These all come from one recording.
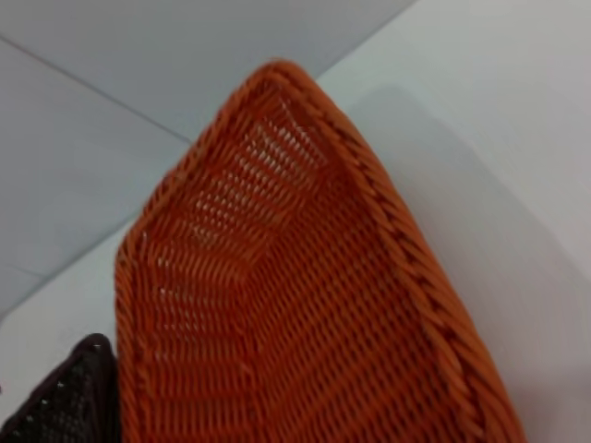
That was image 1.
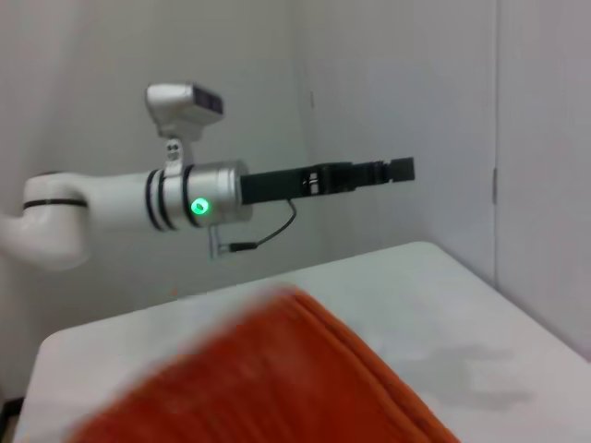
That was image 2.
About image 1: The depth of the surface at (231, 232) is forty-three centimetres.
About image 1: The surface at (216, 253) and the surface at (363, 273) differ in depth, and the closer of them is the surface at (363, 273).
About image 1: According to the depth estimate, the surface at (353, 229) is thirty-seven centimetres from the camera.
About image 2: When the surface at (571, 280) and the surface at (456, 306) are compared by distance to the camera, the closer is the surface at (571, 280).
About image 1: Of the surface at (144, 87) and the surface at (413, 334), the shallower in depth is the surface at (413, 334).
